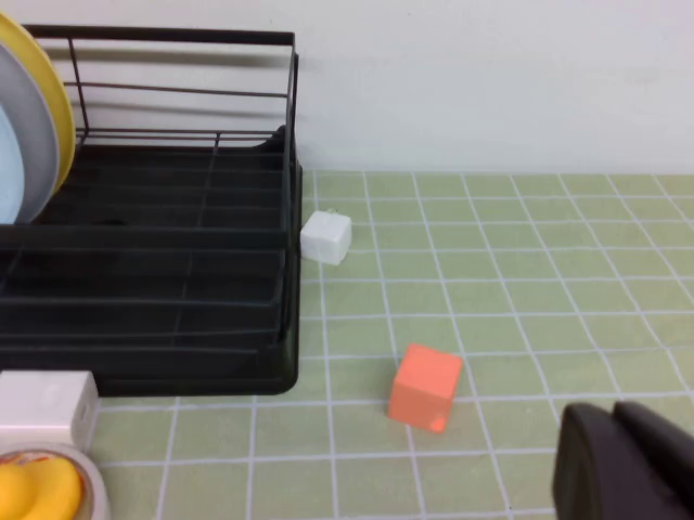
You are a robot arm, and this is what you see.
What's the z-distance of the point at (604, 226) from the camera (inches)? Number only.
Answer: 26.4
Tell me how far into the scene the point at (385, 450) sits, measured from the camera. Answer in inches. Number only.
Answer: 17.1
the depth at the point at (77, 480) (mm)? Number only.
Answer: 373
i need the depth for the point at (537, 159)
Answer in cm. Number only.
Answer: 74.3
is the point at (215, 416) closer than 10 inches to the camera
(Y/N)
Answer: N
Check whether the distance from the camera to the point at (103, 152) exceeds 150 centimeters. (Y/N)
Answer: N
